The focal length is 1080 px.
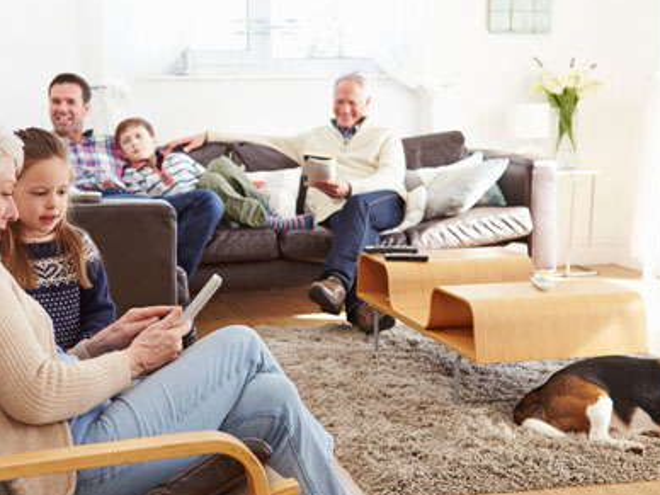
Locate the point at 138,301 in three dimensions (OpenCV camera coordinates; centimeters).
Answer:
(-68, 19, 384)

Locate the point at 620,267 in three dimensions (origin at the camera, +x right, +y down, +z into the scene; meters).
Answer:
(1.89, 0.13, 7.07)

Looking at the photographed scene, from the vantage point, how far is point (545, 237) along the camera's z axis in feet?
19.3

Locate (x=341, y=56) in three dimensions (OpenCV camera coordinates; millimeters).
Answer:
(71, -1224, 6988)

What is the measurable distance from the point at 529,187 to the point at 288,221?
1.34m

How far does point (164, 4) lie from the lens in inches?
254

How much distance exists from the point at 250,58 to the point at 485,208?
6.27ft

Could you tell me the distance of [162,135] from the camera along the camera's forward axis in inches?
257

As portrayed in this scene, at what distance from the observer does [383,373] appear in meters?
4.25

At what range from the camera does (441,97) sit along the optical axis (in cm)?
695

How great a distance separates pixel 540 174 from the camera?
5865 millimetres

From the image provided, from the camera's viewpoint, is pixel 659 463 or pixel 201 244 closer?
pixel 659 463

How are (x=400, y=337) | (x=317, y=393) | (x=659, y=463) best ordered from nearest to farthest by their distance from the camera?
(x=659, y=463) → (x=317, y=393) → (x=400, y=337)

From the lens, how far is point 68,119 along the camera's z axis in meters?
5.32

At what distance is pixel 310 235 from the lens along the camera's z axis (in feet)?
18.1

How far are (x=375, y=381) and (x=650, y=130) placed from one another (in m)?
3.31

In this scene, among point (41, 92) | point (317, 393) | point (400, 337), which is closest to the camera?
point (317, 393)

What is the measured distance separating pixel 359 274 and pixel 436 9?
9.17 ft

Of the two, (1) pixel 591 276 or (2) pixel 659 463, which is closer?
(2) pixel 659 463

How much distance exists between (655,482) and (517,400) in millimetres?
793

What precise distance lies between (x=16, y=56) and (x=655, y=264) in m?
4.02

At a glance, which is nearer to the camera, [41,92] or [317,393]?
[317,393]

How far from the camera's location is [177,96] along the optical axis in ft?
21.5
